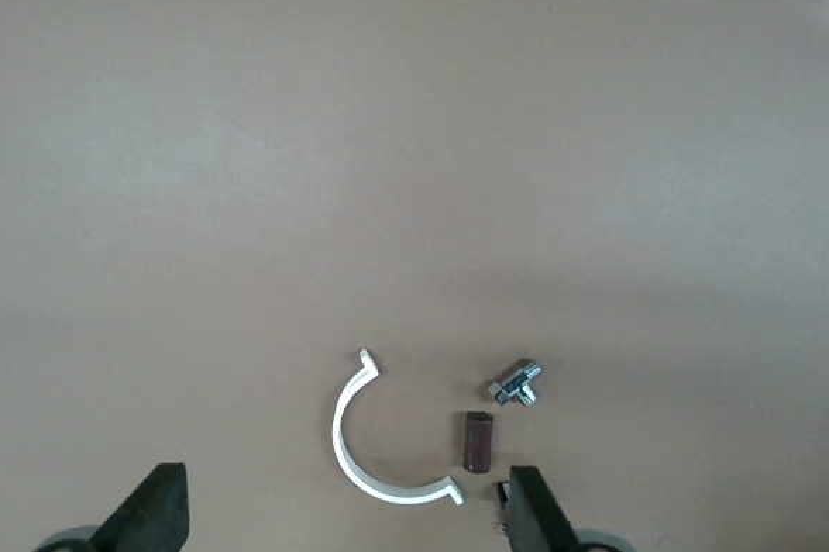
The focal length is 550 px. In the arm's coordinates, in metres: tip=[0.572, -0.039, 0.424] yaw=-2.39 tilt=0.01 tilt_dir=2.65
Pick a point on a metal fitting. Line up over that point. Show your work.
Metal fitting: at (515, 385)
Going straight down, the gripper lands at: (372, 311)
Offset right in the image ≈ 0.151 m
Offset up in the image ≈ -0.081 m
Image right, in the arm's axes = (cos(yaw), sin(yaw)) = (cos(-2.39), sin(-2.39)) = (-0.731, -0.683)
Image up, in the arm's axes = (-sin(yaw), cos(yaw)) = (0.683, -0.731)
Move = offset right × image right + offset up × image up = 0.151 × (-0.731, -0.683) + (-0.081) × (0.683, -0.731) = (-0.166, -0.044) m
Goal = tip + move = (0.572, -0.039) + (-0.166, -0.044) = (0.406, -0.083) m
Length of the move = √((-0.166)² + (-0.044)²) = 0.172 m
Lined up already (within 0.02 m)? 0.172 ≥ 0.02, so no
